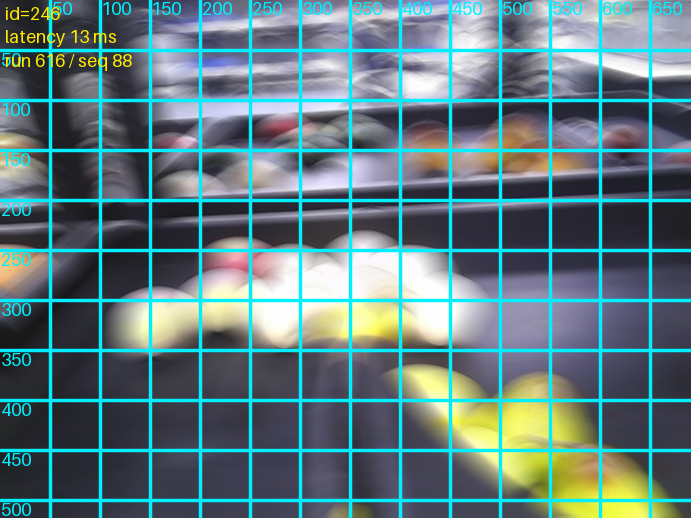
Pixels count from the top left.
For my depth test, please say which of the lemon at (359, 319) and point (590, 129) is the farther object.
point (590, 129)

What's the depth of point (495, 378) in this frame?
55.1 cm

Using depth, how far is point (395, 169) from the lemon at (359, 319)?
69.7 cm

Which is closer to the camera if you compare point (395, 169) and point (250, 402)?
point (250, 402)

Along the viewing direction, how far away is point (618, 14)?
222.1 cm

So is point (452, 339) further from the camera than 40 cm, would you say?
yes

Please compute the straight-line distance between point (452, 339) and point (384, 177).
54.4 cm

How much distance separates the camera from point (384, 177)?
106.2 cm

